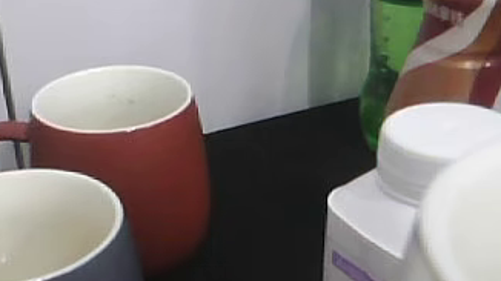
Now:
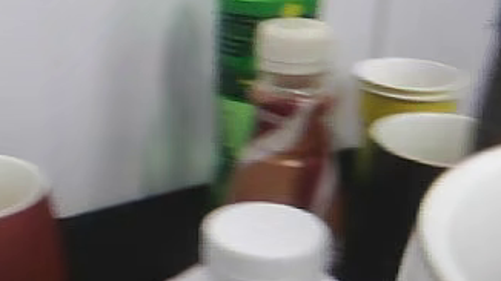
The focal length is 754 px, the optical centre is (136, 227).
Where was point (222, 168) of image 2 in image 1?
[375, 79]
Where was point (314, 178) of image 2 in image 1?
[495, 80]
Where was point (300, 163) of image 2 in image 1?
[480, 64]
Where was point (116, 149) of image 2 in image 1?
[259, 63]
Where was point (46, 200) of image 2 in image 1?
[195, 111]
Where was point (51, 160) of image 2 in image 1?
[192, 75]
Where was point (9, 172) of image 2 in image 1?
[155, 84]
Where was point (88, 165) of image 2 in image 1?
[230, 79]
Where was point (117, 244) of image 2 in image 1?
[261, 162]
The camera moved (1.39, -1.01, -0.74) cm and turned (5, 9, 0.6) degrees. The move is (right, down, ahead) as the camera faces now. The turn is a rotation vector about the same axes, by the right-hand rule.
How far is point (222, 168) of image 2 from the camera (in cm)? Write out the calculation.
Same point in image 1: (375, 79)
Lens distortion: small
Without the rotation = (375, 79) rotated by (-5, -9, -0.6) degrees = (246, 149)
Parallax in x = 246 - 222 = 24 px
Pixels from centre = 246 - 136 = 110 px
Depth = (focal length × move right - pixels from centre × move ahead) / parallax = (754 × 1.39 - 110 × (-0.74)) / 24 = (1048.06 - (-81.4)) / 24 = 1129.46 / 24 = 47.1 cm
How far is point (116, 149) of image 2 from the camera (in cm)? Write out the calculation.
Same point in image 1: (259, 63)
Lens distortion: small
Without the rotation = (259, 63) rotated by (-5, -9, -0.6) degrees = (137, 132)
Parallax in x = 137 - 116 = 21 px
Pixels from centre = 137 - 136 = 1 px
Depth = (focal length × move right - pixels from centre × move ahead) / parallax = (754 × 1.39 - 1 × (-0.74)) / 21 = (1048.06 - (-0.74)) / 21 = 1048.8 / 21 = 49.9 cm
